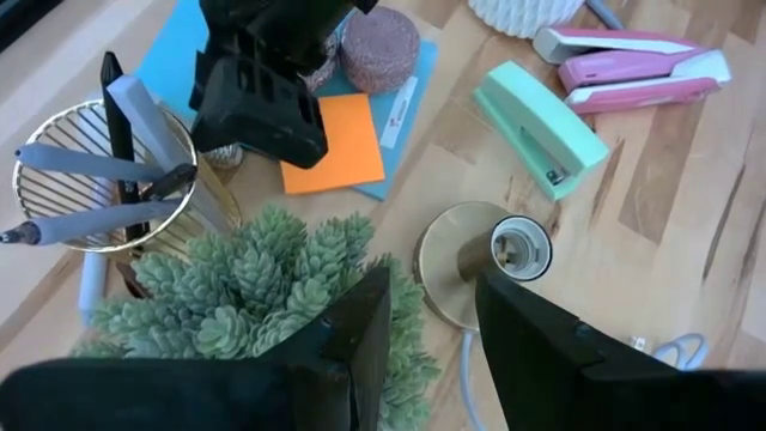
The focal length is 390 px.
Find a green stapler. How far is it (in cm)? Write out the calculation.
Location: (540, 120)
Edge pixels: (484, 78), (582, 176)
Span in the image = sqrt((582 - 484)^2 + (176 - 78)^2) = 139 px
Real span ≈ 11.1 cm
Depth = focal length * real span / span in the image = 390 * 11.1 / 139 = 31.1 cm
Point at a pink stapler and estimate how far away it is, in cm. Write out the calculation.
Location: (633, 60)
Edge pixels: (559, 70), (730, 77)
Span in the image = sqrt((730 - 559)^2 + (77 - 70)^2) = 171 px
Real span ≈ 16.0 cm
Depth = focal length * real span / span in the image = 390 * 16.0 / 171 = 36.5 cm
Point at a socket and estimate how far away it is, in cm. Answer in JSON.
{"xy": [493, 254], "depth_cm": 23.1}
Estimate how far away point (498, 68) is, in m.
0.32
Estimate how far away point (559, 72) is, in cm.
35.2
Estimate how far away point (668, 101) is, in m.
0.36
